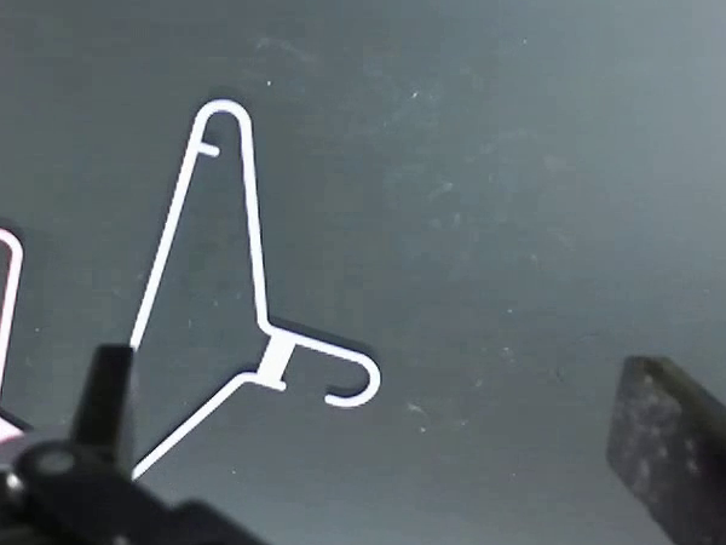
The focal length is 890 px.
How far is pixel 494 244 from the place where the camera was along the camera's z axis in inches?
26.72

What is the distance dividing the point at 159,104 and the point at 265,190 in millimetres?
99

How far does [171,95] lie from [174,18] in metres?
0.052

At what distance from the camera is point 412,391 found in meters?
0.745

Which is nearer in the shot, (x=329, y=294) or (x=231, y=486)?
(x=329, y=294)

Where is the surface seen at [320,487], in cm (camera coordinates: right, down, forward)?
(-4.0, 19.2, 79.5)

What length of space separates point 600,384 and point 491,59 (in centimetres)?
28.9

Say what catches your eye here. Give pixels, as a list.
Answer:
- purple hanger (276, 359)

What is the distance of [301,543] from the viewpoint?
2.719 ft

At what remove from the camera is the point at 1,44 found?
1.907 feet

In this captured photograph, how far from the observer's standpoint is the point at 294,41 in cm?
59.5

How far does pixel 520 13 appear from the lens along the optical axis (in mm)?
596

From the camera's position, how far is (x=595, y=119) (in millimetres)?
635

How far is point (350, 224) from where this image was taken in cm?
66.4

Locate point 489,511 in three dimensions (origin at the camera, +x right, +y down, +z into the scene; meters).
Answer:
(0.109, 0.213, 0.817)

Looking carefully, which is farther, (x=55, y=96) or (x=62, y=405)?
(x=62, y=405)

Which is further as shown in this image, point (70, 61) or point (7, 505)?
point (70, 61)

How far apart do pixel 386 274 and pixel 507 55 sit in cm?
18.1
